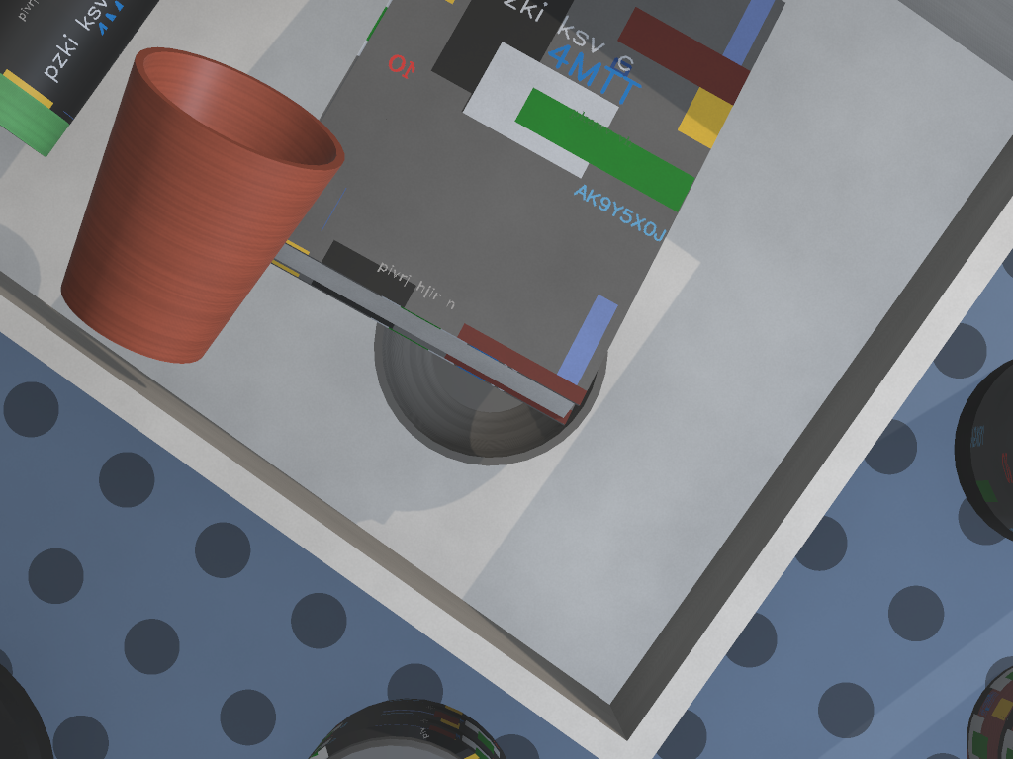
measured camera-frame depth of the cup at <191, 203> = 93.9 cm
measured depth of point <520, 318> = 101.2 cm
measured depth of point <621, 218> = 103.5 cm
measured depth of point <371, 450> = 110.0 cm
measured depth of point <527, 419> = 109.1 cm
